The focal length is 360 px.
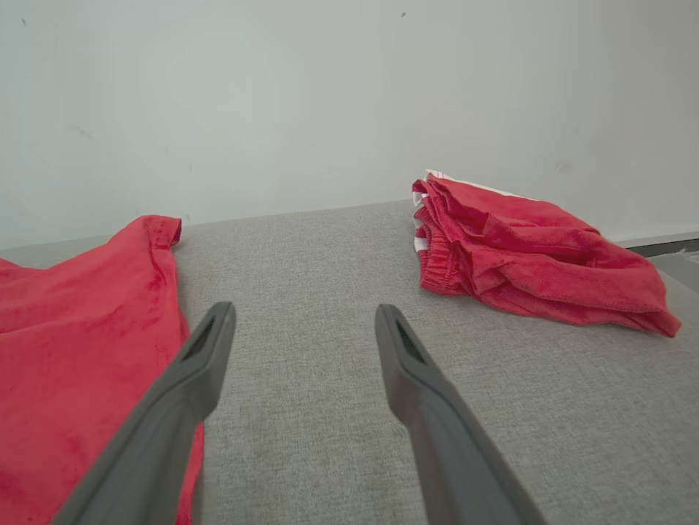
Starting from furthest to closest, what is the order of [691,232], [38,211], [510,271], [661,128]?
[691,232] > [661,128] > [38,211] > [510,271]

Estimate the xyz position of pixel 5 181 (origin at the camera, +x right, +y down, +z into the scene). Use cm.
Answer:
(-59.6, -14.2, 54.1)

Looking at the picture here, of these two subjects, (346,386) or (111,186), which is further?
(111,186)

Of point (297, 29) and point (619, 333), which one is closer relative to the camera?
point (619, 333)

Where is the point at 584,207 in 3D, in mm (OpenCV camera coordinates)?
(502, -118, 817)

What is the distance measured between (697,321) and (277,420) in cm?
29.0

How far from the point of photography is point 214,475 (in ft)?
0.517

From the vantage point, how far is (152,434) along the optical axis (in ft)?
0.212

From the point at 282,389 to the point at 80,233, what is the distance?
25.47 inches

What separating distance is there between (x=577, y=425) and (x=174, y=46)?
2.081 feet

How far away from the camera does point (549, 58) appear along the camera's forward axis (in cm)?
62.4

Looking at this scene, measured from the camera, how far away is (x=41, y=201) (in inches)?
22.63

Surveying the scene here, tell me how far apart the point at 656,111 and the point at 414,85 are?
48.5 cm

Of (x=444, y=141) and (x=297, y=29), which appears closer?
(x=297, y=29)

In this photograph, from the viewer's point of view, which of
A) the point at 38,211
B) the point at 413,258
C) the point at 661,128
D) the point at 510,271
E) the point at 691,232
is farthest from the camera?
the point at 691,232

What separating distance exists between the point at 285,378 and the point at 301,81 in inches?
20.11

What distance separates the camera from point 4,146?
0.512 metres

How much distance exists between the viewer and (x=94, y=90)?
19.87 inches

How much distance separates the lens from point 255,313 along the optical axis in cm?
24.9

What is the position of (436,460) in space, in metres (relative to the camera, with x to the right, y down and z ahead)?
(0.015, 0.035, 0.064)

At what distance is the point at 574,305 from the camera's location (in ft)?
0.826

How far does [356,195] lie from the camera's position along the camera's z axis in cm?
70.0

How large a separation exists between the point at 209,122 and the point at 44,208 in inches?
13.74
